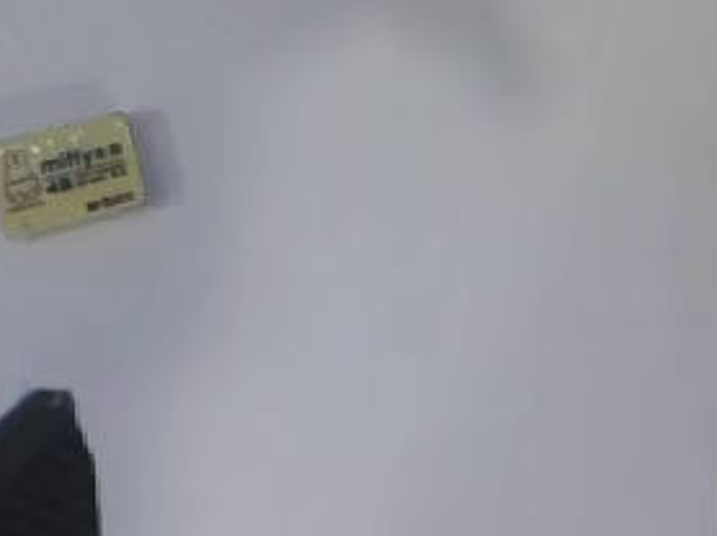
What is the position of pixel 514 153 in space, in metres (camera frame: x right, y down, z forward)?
(0.039, -0.028, 0.310)

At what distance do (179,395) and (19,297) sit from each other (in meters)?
0.043

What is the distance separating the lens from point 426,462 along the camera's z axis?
31.2cm

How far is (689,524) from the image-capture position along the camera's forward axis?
32.1 centimetres

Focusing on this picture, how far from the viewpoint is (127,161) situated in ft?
0.942

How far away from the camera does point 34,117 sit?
29.6 cm

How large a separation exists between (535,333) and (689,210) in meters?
0.051

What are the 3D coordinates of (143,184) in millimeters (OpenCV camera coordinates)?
(-49, -19, 288)

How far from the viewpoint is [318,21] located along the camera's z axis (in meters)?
0.303

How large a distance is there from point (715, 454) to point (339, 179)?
118 mm

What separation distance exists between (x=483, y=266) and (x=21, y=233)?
0.356 feet

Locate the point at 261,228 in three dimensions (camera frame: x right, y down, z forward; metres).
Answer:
(-0.023, -0.010, 0.304)

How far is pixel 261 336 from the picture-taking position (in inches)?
12.02

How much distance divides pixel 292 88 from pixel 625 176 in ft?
0.282

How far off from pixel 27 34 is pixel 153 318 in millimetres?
72

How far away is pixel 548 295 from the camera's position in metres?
0.313

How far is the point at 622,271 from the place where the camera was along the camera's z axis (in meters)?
0.315

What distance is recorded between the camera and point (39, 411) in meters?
0.113
